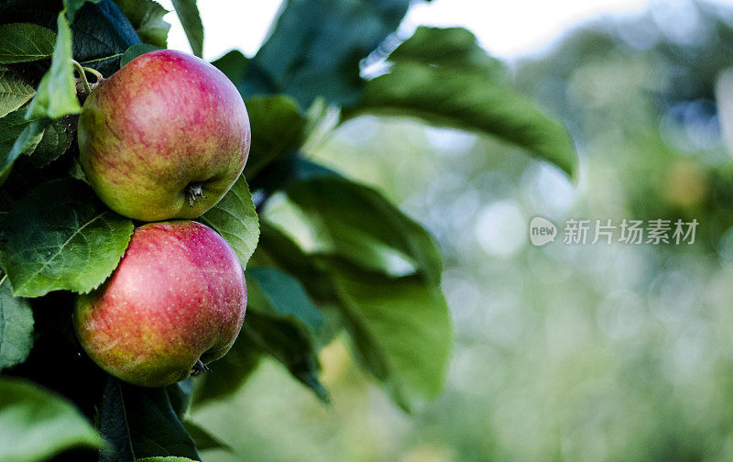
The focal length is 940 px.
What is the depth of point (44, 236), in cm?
37.9
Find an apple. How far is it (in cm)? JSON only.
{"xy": [165, 305], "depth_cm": 38.6}
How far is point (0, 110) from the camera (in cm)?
39.7
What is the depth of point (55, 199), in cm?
38.6
